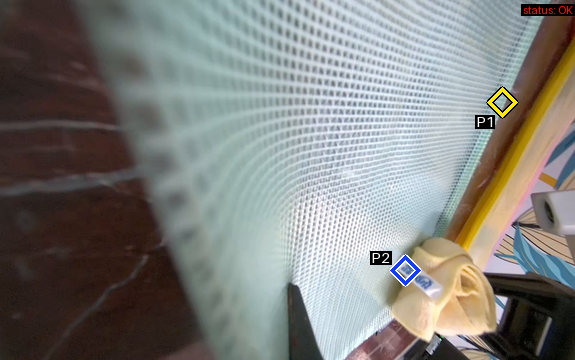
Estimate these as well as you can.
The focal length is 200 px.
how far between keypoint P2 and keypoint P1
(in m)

around 0.14 m

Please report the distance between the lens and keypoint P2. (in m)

around 0.16 m

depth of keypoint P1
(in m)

around 0.15 m

